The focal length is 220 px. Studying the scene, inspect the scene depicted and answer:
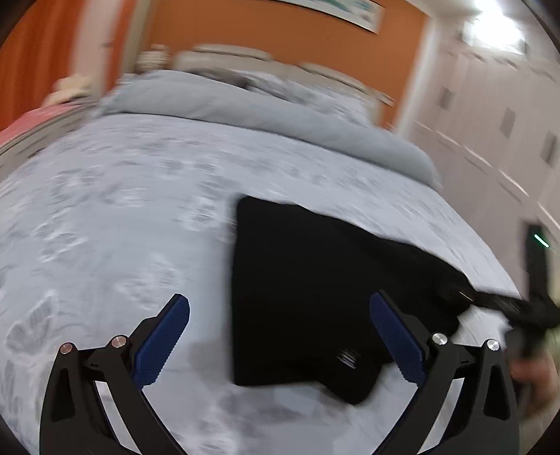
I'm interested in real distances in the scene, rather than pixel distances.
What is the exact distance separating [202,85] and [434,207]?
1.154 meters

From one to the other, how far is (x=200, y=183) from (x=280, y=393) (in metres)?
0.380

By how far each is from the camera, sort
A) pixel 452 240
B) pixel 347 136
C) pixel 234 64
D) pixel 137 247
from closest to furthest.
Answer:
pixel 137 247 → pixel 452 240 → pixel 347 136 → pixel 234 64

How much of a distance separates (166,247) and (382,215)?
1.560ft

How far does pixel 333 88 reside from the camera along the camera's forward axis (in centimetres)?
153.7

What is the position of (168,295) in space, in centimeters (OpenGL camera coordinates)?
(-12.1, -7.4, -21.2)

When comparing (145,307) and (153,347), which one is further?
(145,307)

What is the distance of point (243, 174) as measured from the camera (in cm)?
48.2

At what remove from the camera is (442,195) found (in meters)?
1.566

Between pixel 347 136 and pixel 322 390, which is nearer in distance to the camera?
pixel 322 390

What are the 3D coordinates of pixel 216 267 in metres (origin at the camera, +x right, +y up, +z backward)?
(-0.079, -0.049, -0.263)

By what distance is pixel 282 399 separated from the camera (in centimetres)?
15.5

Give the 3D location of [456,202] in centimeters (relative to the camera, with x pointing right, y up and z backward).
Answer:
(145.3, 20.4, -139.4)

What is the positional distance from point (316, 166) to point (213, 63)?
146.2 centimetres

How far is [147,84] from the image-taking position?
75.4 cm

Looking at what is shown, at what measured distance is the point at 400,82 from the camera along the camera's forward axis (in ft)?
5.631

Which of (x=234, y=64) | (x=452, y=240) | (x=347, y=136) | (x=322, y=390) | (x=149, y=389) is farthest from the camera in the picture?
(x=234, y=64)

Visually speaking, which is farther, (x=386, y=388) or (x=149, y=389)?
(x=386, y=388)

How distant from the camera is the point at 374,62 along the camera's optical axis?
1.587m

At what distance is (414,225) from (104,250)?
2.189 ft

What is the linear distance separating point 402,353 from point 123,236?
0.325m

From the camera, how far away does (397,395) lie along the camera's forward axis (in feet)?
0.545

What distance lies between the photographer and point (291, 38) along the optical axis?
1436 millimetres
